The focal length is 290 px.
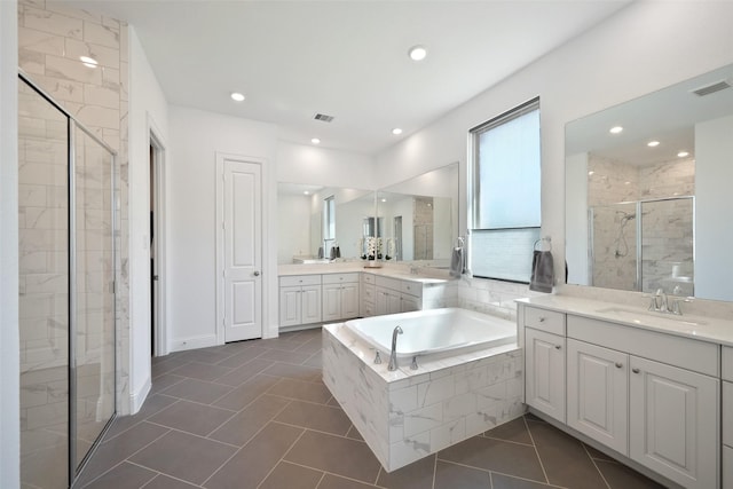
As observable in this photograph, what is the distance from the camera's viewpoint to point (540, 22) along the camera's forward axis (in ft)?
6.77

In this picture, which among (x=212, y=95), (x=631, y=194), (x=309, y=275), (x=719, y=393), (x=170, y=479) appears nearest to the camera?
(x=719, y=393)

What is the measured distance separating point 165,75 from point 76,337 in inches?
95.0

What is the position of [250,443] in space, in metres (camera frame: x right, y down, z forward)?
(-0.74, 1.27, 1.85)

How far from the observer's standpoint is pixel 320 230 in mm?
4645

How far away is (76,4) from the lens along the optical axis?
1.96 m

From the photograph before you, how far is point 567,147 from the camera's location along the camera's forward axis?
2.31 meters

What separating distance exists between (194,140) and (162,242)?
4.14ft

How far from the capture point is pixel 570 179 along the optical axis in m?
2.29

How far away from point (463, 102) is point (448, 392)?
2951mm

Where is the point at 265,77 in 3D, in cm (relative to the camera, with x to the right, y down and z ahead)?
(-98, -161, 279)

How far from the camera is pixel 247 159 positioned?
12.2 feet

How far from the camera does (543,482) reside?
60.4 inches

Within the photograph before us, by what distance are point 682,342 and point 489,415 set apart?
1139mm

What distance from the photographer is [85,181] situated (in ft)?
6.06

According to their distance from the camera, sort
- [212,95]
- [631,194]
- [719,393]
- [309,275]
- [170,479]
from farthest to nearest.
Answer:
[309,275] > [212,95] > [631,194] > [170,479] > [719,393]

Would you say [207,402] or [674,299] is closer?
[674,299]

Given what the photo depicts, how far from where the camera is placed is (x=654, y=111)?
6.07 feet

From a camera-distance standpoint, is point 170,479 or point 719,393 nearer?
point 719,393

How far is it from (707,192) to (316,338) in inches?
148

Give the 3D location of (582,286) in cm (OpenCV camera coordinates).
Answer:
(165, 32, 221)

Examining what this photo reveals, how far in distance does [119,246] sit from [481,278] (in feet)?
10.5

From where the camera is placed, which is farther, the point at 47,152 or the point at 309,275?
the point at 309,275
